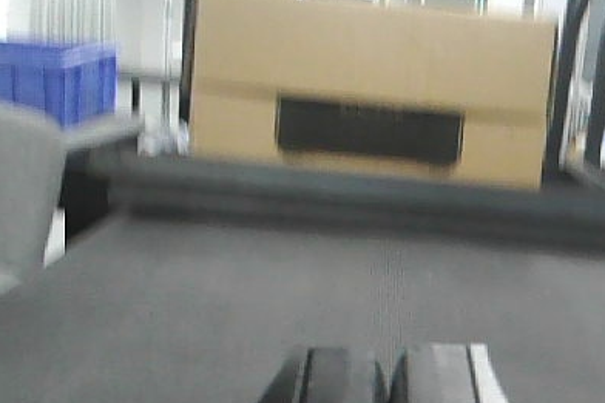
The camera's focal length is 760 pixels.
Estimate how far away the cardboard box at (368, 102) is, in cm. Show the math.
True size ≈ 21.0 cm
Edge pixels: (362, 172), (378, 6)
Size in the image = √((378 − 362)² + (172 − 6)²) = 167 px
Depth = focal length × true size / size in the image = 760 × 21.0 / 167 = 95.6 cm
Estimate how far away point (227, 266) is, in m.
0.797
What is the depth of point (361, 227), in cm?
96.7
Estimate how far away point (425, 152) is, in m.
0.971
